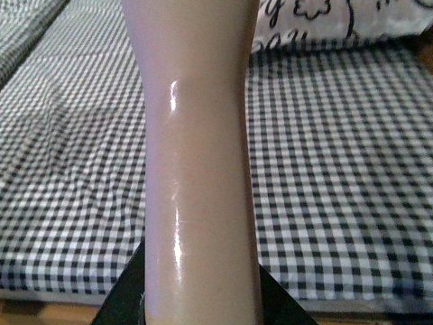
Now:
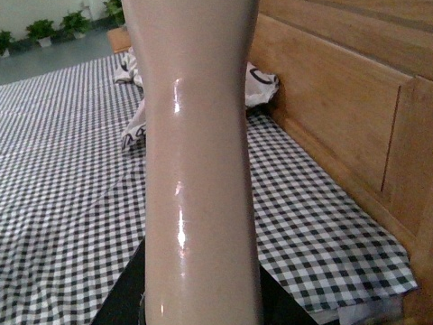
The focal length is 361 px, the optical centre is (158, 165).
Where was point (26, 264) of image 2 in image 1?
[105, 169]
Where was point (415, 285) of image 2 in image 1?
out of view
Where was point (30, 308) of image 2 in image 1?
[103, 213]
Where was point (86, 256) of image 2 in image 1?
hidden
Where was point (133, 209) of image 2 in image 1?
hidden
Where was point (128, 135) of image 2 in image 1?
hidden
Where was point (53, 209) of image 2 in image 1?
[139, 119]
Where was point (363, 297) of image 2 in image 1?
out of view
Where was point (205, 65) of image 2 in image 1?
moved
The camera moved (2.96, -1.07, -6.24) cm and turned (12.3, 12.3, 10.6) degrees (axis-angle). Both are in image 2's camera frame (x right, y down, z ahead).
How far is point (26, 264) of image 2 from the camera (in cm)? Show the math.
Match in image 1: (105, 169)
Lens distortion: small
Without the rotation = (105, 169) rotated by (-12.3, -12.3, -10.6) degrees = (29, 269)
Disparity in y = 269 - 264 = 5 px, too small to triangulate
Estimated depth ≈ 66.3 cm
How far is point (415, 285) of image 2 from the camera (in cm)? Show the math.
Match in image 1: out of view, so can't triangulate
Estimated depth ≈ 48.7 cm
